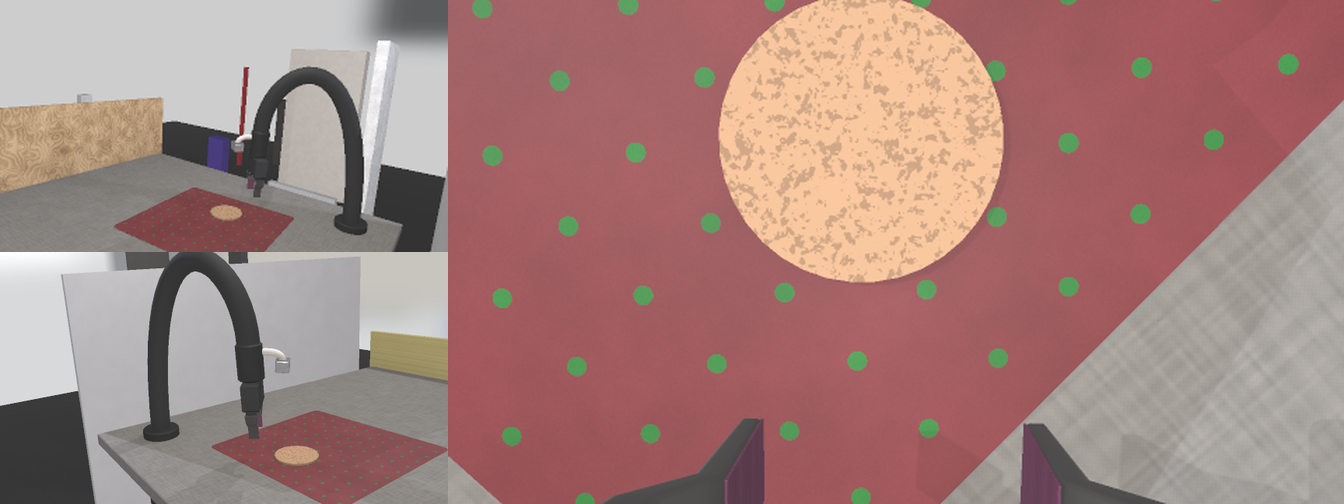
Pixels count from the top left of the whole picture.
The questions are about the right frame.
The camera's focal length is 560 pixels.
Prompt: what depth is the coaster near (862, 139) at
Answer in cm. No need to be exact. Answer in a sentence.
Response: The camera sees the coaster near (862, 139) at a depth of 18 centimetres.

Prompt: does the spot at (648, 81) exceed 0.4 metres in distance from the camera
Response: no

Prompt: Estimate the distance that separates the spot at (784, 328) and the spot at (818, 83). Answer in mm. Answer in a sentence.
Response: The direct distance between the spot at (784, 328) and the spot at (818, 83) works out to 82 millimetres.

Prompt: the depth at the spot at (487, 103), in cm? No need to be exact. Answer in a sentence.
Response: Looking through the camera, the spot at (487, 103) is about 19 centimetres away.

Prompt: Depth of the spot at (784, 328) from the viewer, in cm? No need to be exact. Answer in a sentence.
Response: The z-distance from the camera to the spot at (784, 328) is 19 centimetres.

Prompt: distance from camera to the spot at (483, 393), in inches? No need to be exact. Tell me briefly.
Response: The depth of the spot at (483, 393) is 8 inches.

